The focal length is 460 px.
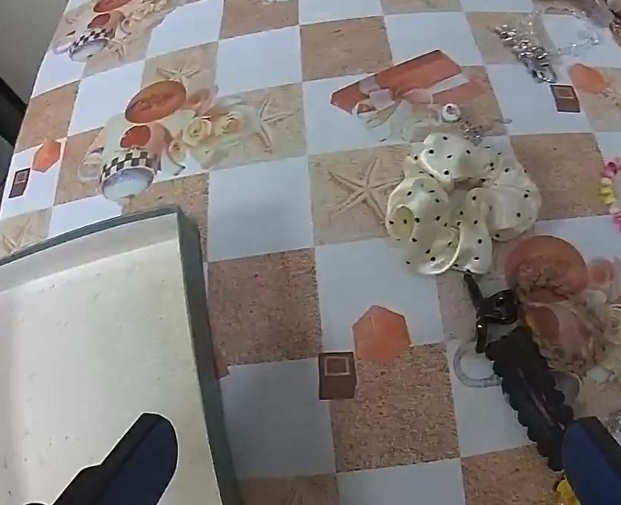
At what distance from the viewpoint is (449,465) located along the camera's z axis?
219 mm

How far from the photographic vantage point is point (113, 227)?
0.877ft

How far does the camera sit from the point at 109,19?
15.28 inches

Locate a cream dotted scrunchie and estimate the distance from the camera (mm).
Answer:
(459, 204), 235 mm

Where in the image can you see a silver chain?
(532,52)

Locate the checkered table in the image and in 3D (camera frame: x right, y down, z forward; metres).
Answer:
(407,493), at (0.049, 0.127, 0.217)

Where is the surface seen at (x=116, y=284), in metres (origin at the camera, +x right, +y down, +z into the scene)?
(-0.127, 0.019, 0.283)

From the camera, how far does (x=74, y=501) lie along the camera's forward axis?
70 millimetres

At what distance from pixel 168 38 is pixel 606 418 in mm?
431

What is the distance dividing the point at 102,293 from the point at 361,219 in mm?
173

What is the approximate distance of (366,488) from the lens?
222 millimetres

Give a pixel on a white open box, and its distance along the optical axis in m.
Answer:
(77,373), 0.265 m

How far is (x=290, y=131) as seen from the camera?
1.004 feet

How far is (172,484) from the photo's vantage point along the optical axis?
232mm

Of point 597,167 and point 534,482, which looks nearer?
point 534,482

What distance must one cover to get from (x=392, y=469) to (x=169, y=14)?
40.5 centimetres

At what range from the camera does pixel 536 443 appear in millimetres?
209

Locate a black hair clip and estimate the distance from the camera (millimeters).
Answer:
[527,381], 220 millimeters

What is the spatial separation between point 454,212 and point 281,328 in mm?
115

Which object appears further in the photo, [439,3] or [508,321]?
[439,3]

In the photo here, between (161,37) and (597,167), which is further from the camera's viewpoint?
(161,37)

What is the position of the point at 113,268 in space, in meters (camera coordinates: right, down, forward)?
(-0.131, 0.009, 0.288)
